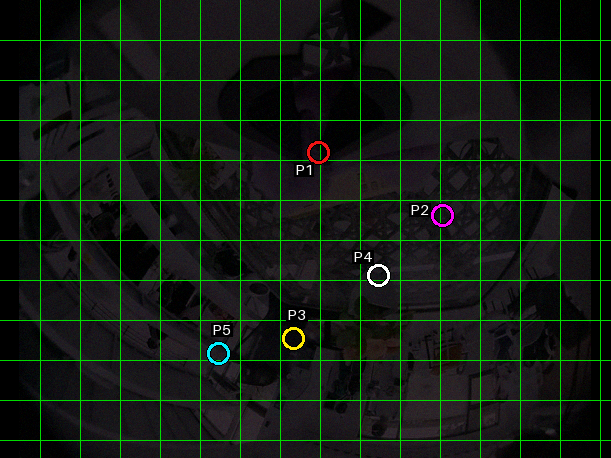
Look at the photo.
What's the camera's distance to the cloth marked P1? 3.8 in
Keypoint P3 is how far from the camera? 37.9 in
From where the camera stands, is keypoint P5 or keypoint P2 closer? keypoint P2
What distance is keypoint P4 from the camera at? 9.3 in
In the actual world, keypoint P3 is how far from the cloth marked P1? 49.9 in
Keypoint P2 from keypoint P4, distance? 5.8 in
